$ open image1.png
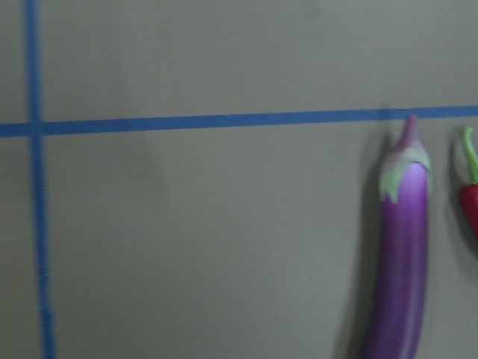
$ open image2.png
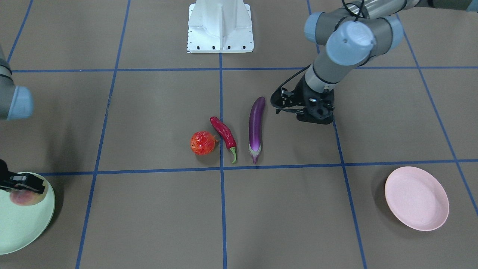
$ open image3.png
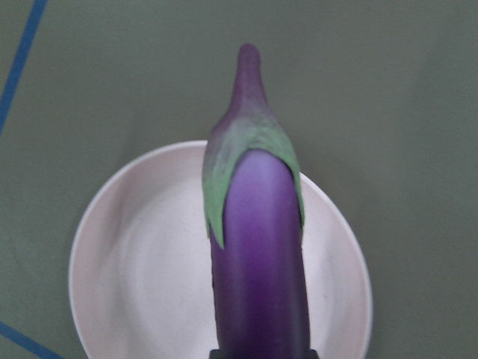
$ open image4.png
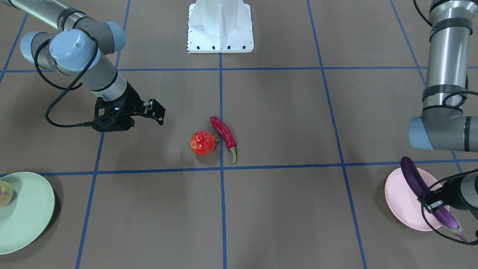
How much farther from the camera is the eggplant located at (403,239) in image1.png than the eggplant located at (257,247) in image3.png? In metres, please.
0.181 m
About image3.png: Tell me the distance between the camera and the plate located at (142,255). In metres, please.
0.266 m
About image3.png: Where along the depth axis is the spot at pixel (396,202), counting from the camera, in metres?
0.239 m
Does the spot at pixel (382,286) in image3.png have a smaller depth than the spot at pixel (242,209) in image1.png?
yes
